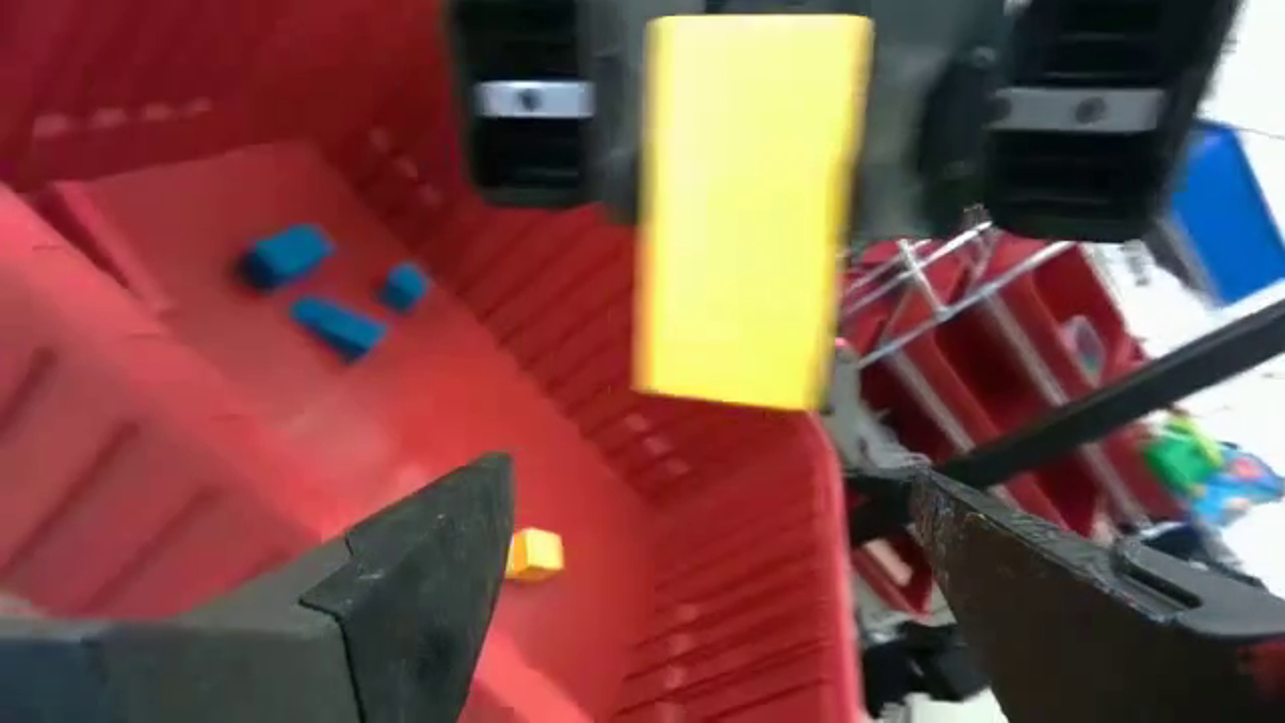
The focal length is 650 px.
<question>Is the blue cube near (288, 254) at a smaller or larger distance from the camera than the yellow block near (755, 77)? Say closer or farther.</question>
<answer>Farther</answer>
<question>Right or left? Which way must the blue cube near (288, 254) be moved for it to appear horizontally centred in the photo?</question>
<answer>Right</answer>
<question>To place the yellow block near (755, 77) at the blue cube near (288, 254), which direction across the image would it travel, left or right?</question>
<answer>Left</answer>
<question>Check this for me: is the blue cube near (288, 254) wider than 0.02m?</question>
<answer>Yes</answer>
